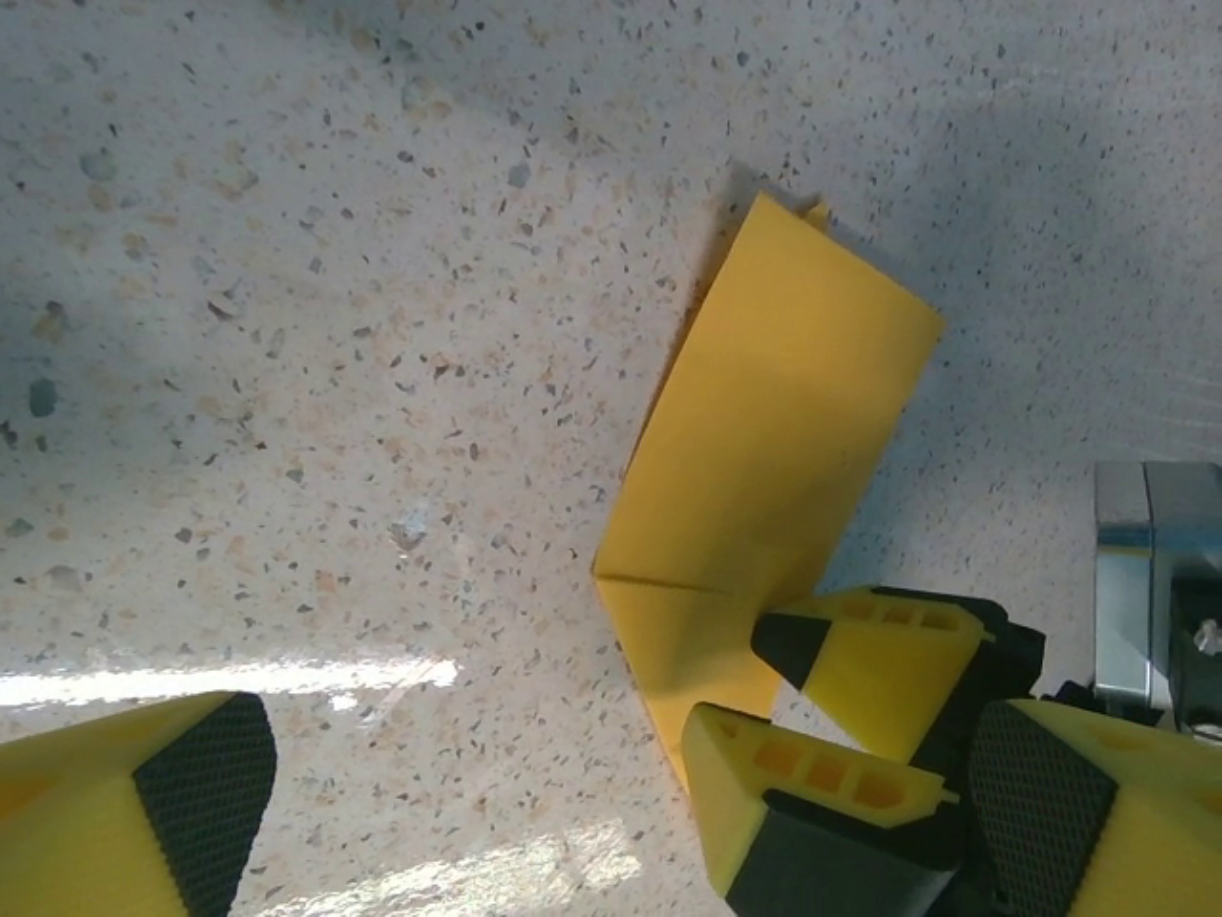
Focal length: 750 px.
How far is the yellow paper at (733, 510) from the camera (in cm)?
20.8
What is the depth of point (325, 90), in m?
0.116
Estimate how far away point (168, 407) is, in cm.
11.6
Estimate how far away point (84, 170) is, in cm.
10.1
